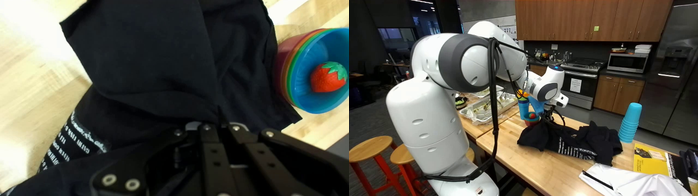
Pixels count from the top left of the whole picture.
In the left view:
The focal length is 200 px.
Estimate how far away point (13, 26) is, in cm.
22.7
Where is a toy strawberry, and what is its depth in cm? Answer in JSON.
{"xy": [326, 78], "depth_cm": 31.1}
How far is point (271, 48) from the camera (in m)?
0.321
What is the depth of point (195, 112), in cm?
16.0
